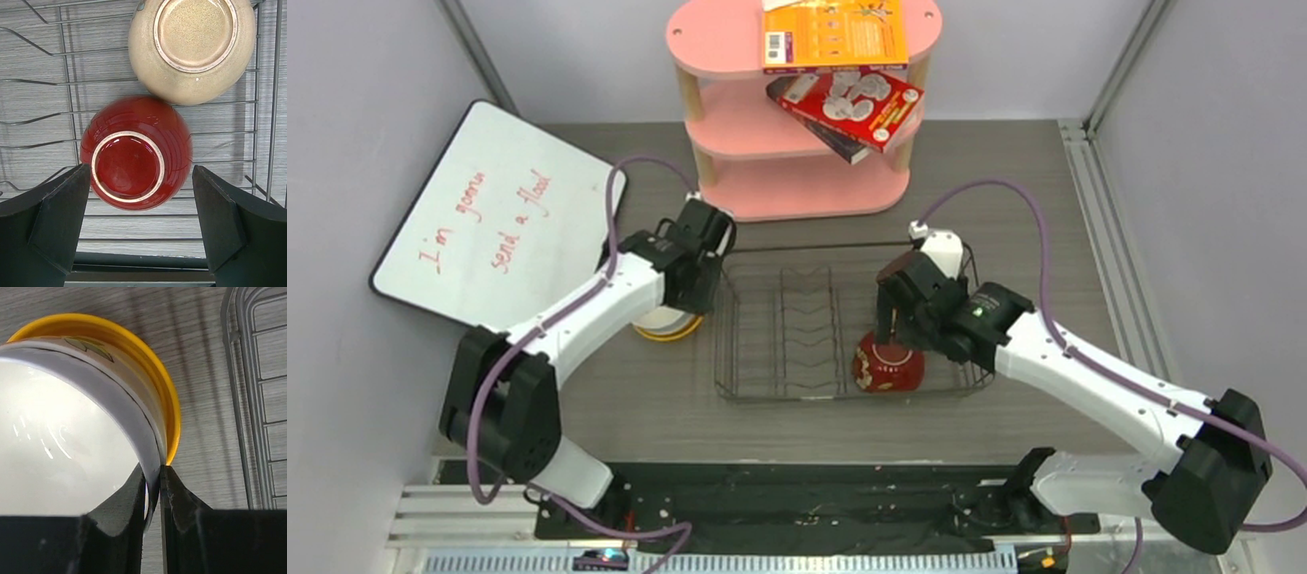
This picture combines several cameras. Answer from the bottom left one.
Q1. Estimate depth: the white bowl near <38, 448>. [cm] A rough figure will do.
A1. About 19 centimeters.

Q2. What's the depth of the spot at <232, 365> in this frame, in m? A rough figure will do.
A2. Somewhere near 0.20 meters.

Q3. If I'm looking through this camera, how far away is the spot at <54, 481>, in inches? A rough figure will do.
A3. Depth: 7 inches.

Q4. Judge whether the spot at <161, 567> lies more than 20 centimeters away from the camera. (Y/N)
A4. Y.

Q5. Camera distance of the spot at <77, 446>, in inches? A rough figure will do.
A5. 8 inches.

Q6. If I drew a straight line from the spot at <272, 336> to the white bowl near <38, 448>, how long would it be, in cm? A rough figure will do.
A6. ~17 centimeters

